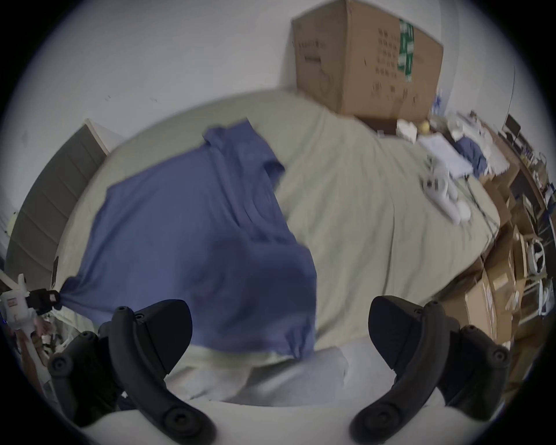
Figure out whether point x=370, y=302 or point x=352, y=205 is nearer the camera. point x=370, y=302
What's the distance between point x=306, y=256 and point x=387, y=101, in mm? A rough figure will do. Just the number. 692
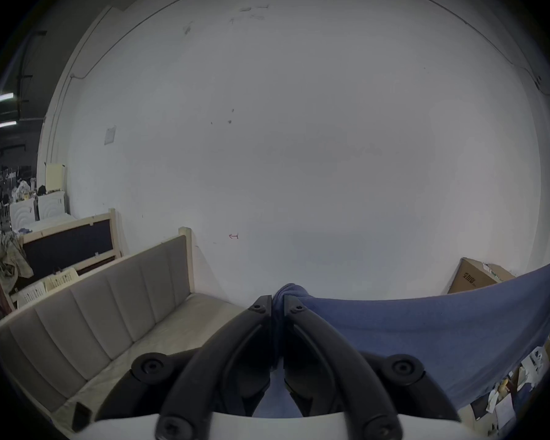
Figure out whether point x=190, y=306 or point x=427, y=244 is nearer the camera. point x=427, y=244
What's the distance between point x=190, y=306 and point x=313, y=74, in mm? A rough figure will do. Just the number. 1337
